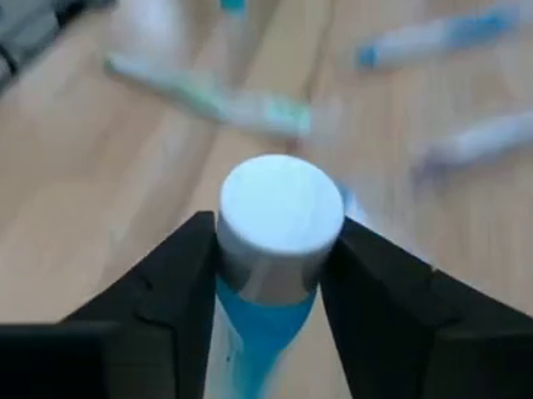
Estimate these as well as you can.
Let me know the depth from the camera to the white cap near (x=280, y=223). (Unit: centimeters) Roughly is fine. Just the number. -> 9
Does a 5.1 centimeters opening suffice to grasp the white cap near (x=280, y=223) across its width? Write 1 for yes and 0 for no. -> 1
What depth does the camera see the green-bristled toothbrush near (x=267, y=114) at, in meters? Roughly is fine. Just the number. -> 0.27
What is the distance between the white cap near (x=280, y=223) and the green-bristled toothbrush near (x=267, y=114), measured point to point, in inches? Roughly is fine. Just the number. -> 7
